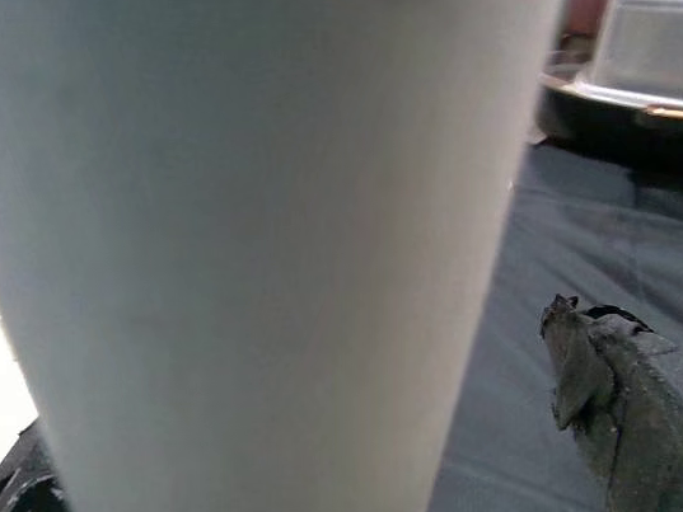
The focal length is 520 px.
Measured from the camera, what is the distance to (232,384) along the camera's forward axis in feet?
0.12

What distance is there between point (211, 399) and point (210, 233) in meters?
0.01

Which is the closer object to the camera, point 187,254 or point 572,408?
point 187,254

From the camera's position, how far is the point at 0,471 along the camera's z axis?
60 mm

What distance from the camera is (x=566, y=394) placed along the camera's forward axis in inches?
3.42

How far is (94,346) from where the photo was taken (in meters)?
0.04

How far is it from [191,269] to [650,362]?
0.07 m

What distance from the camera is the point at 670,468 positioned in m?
0.06

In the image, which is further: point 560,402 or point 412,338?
point 560,402

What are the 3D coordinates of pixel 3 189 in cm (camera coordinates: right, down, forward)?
(-2.3, -0.4, 3.4)

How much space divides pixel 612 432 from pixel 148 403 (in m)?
0.07

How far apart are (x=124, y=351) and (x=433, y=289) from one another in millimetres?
23

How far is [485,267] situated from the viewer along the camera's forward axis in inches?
1.77

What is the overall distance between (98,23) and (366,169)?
1.7cm

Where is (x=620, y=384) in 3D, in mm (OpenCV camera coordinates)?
(41, 19, 76)

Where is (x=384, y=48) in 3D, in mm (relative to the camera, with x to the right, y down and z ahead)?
(2, -12, 30)

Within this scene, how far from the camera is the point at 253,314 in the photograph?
3.5cm

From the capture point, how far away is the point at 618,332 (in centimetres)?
8.2

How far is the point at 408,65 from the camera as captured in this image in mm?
31
